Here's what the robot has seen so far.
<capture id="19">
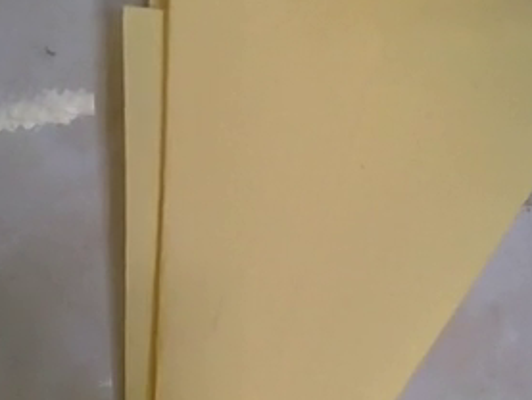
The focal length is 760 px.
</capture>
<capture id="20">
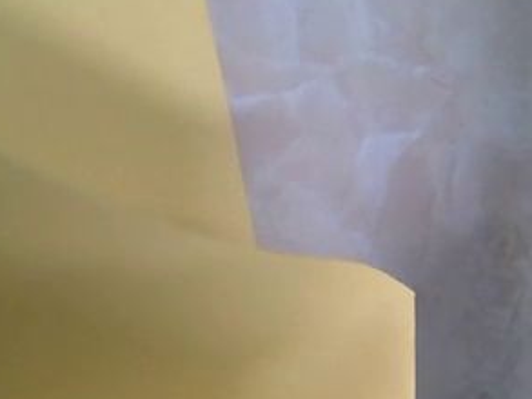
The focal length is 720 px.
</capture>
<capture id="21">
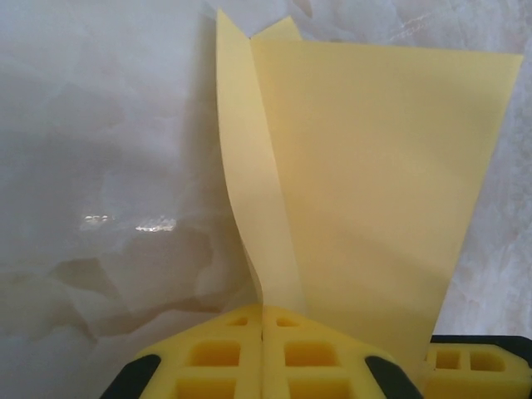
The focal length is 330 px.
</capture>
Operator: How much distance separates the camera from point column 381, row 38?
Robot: Approximately 15.0 centimetres
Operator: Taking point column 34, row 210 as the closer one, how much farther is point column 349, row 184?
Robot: Approximately 4.2 centimetres
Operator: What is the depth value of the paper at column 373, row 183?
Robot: Approximately 11.3 centimetres
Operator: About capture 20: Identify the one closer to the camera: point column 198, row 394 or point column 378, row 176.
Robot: Point column 198, row 394
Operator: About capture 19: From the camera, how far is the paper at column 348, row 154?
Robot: Approximately 11.1 centimetres
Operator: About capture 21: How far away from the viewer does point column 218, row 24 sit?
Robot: Approximately 9.9 centimetres
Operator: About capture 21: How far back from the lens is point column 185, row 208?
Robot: Approximately 9.3 centimetres
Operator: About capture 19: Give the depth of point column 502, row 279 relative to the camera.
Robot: Approximately 13.8 centimetres
